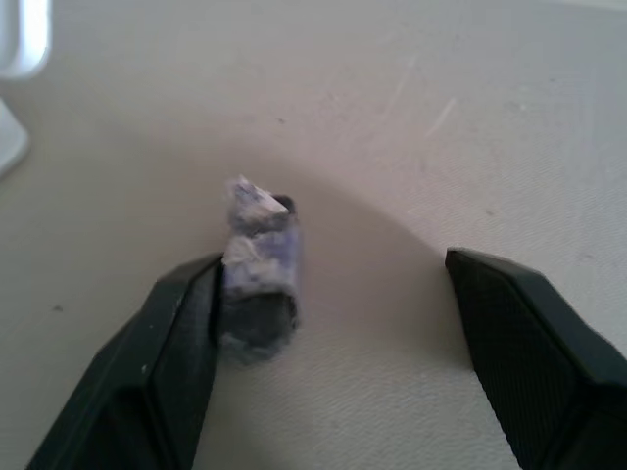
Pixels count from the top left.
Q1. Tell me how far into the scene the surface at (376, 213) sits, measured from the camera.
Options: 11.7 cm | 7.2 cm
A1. 11.7 cm

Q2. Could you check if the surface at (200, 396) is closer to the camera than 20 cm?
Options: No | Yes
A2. Yes

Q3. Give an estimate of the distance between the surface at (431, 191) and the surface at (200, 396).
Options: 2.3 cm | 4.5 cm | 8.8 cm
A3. 8.8 cm

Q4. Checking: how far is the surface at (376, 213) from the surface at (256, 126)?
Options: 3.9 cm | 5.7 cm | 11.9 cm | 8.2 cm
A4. 5.7 cm

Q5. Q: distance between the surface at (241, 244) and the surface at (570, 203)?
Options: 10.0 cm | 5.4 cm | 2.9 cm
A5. 10.0 cm

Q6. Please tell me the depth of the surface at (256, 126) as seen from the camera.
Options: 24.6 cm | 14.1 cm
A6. 14.1 cm

